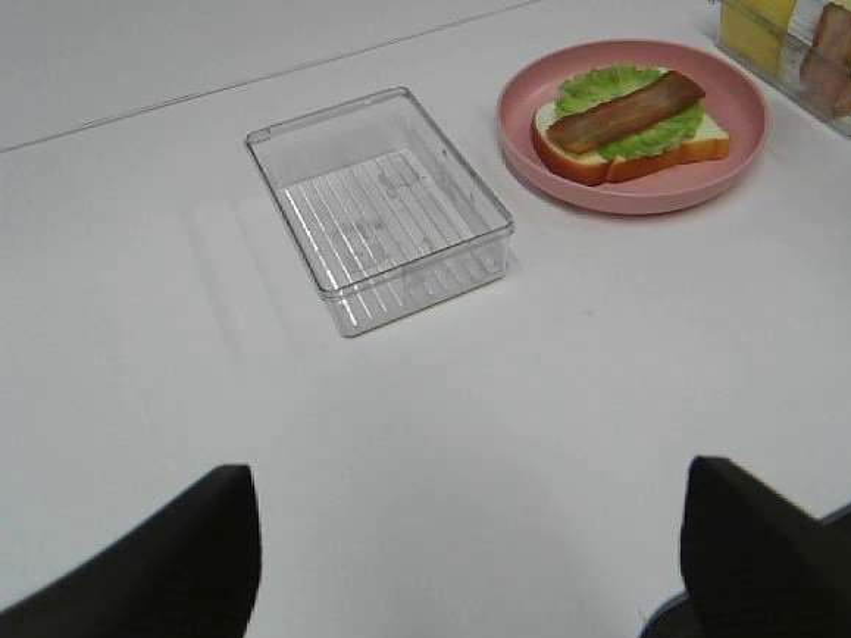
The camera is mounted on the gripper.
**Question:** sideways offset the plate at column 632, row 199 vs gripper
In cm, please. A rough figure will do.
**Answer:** right by 12

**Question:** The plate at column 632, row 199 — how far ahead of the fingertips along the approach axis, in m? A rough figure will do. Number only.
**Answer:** 0.41

